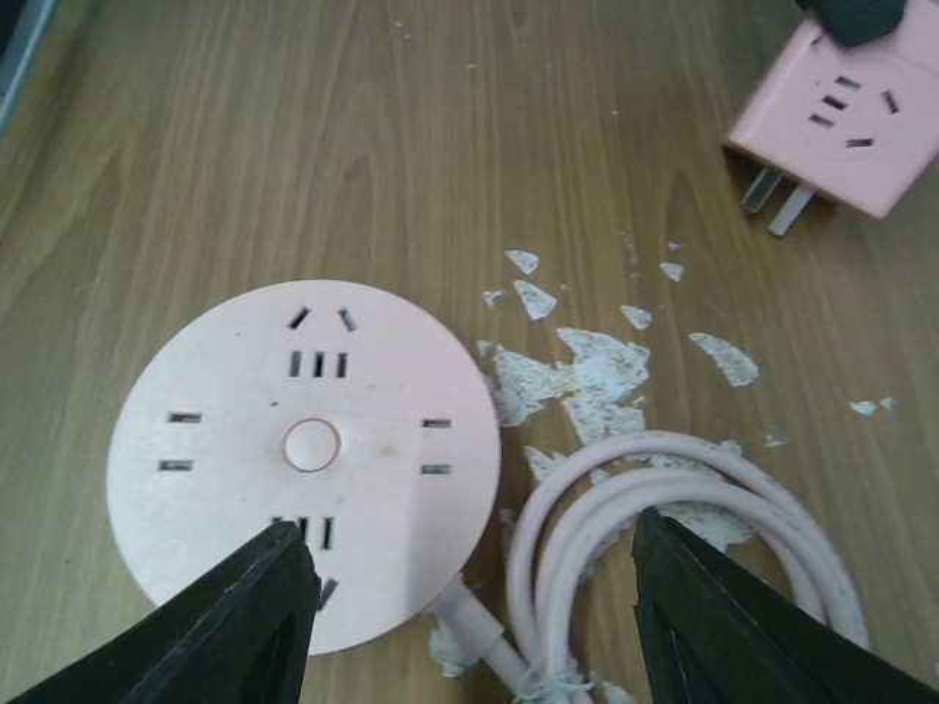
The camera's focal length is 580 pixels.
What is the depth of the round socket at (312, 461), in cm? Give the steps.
Physical size ~ 9.9 cm
Edge pixels: (126, 401), (488, 518)
Size in the image = sqrt((488 - 126)**2 + (518 - 401)**2) = 380 px
Distance from the camera = focal length * physical size / size in the image = 580 * 9.9 / 380 = 15.1 cm
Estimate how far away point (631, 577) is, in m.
0.17
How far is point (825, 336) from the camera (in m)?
0.22
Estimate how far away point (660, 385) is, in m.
0.20
